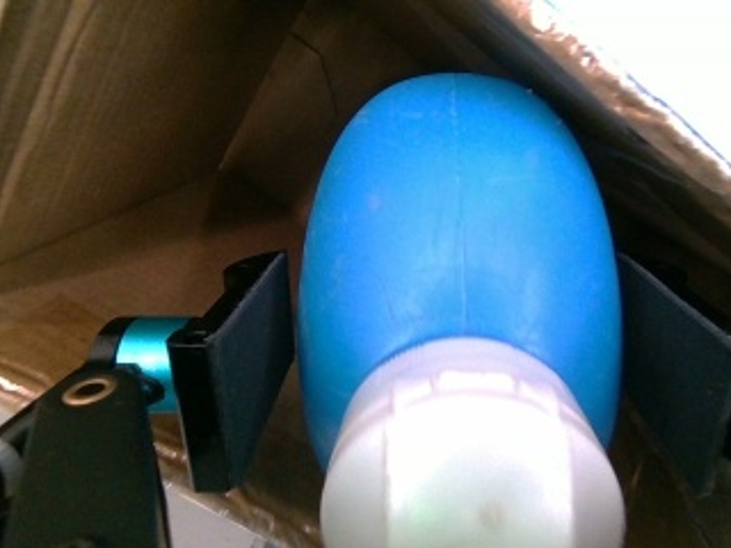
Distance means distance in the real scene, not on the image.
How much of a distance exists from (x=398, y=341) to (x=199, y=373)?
0.092 ft

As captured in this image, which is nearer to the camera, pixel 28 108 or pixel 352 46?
pixel 28 108

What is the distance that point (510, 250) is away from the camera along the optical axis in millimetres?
68

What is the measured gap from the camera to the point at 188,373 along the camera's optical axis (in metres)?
0.071

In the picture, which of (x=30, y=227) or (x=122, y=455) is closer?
(x=122, y=455)

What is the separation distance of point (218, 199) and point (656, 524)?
17.7 centimetres

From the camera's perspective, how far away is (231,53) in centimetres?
16.4

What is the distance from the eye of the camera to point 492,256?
0.222ft

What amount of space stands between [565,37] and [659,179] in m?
0.034

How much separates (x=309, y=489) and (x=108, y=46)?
0.094 meters

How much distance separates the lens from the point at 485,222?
0.069 meters

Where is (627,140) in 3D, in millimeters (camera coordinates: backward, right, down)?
(-73, 40, -21)

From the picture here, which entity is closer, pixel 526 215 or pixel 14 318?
pixel 526 215

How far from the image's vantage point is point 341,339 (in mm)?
71

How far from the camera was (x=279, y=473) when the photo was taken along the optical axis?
0.336 feet

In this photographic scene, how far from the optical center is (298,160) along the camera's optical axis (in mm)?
229

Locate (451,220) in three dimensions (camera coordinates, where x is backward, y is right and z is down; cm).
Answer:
(-7.0, 1.2, -0.8)
